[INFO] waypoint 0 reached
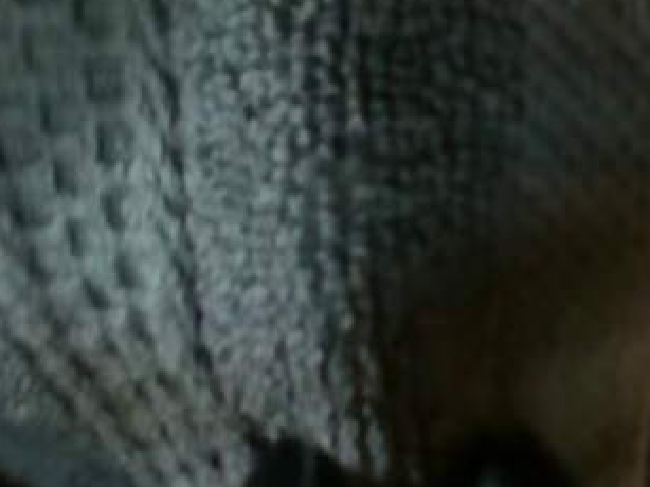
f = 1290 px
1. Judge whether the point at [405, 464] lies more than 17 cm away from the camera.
No.
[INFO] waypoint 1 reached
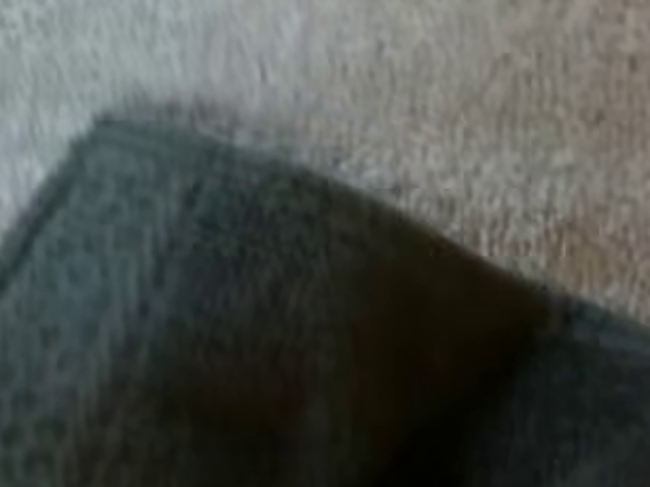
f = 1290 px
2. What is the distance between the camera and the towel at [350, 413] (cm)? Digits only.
16.0
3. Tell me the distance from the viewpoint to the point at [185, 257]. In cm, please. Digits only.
16.4
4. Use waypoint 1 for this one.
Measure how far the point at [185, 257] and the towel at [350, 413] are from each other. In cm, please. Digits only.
2.9
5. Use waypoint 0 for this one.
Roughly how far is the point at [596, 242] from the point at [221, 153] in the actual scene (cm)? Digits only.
3.7
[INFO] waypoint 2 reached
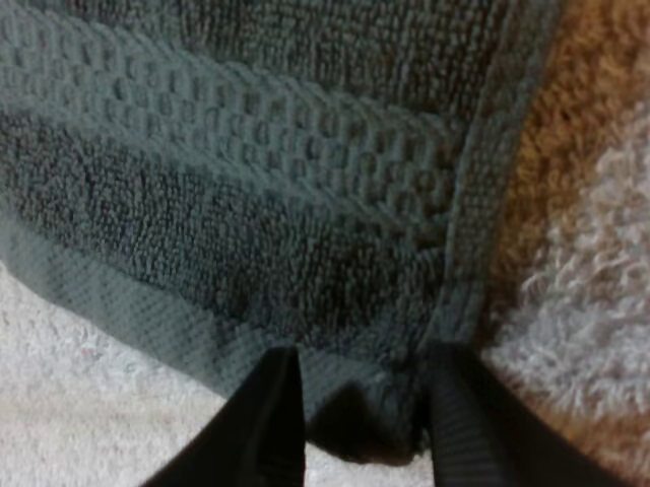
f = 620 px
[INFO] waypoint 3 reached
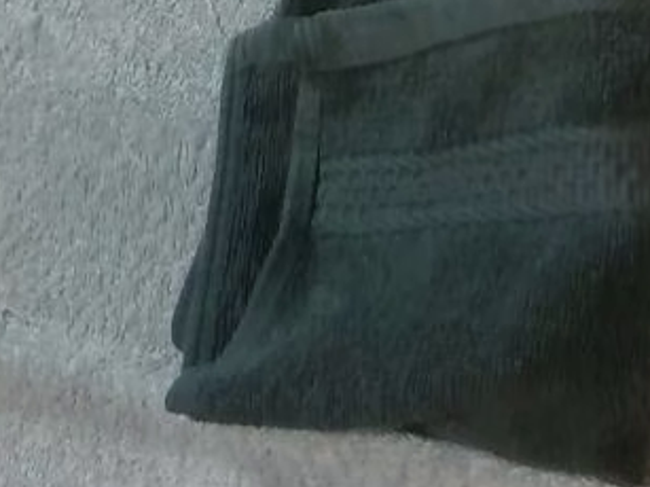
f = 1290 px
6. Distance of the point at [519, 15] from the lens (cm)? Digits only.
39.2
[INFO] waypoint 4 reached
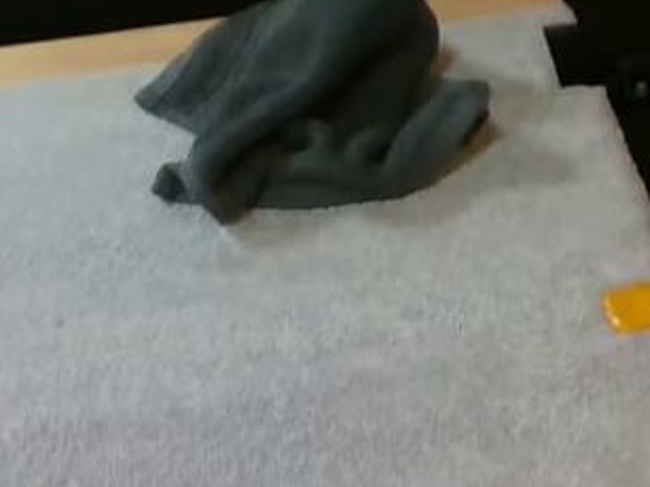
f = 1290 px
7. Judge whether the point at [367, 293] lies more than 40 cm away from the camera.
Yes.
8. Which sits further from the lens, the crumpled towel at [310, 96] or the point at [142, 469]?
crumpled towel at [310, 96]
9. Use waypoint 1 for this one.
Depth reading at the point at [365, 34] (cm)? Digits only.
24.5
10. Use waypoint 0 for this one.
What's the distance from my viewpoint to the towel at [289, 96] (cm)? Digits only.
11.5
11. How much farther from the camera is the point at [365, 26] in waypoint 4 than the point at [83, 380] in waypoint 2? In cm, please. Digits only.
49.6
